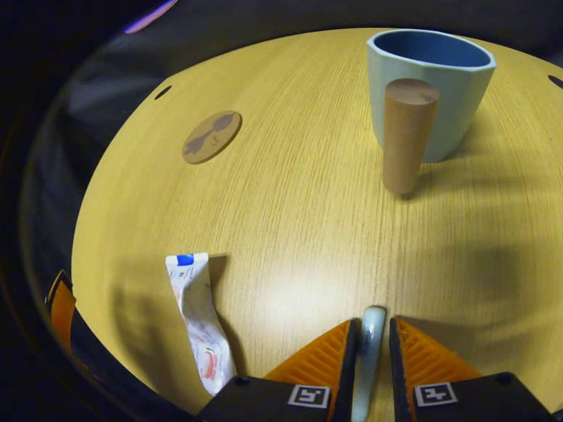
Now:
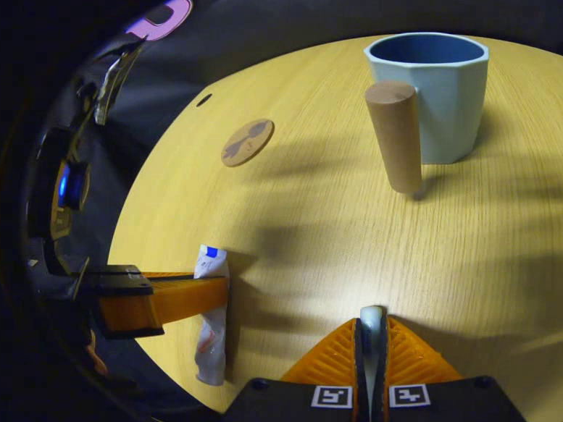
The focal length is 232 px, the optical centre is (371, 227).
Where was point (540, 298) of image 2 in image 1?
[527, 289]
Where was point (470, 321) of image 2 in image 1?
[466, 316]
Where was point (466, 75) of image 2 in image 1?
[476, 77]
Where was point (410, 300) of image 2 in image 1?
[408, 300]
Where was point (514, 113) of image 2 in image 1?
[493, 114]
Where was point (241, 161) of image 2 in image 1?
[206, 158]
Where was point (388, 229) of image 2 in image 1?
[378, 230]
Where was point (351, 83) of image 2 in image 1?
[326, 75]
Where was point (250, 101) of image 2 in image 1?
[214, 92]
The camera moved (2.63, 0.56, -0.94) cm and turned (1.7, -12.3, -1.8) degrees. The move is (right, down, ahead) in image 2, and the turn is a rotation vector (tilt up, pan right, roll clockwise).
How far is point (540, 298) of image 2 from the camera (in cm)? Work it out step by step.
Match in image 1: (527, 289)
Lens distortion: too large to triangulate
Estimated depth ~ 11.6 cm
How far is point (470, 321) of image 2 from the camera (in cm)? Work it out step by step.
Match in image 1: (466, 316)
Lens distortion: too large to triangulate
Estimated depth ~ 12.4 cm
